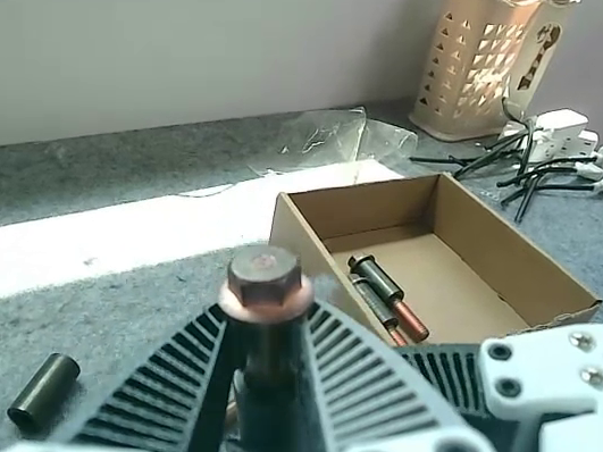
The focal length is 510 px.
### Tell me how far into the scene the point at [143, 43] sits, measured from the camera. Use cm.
45.5

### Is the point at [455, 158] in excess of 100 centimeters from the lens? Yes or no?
No.

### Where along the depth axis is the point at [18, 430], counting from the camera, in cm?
23.8

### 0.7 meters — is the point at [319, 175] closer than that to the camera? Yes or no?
Yes.

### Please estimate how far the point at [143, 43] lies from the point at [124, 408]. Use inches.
17.2

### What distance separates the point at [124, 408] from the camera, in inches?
3.2

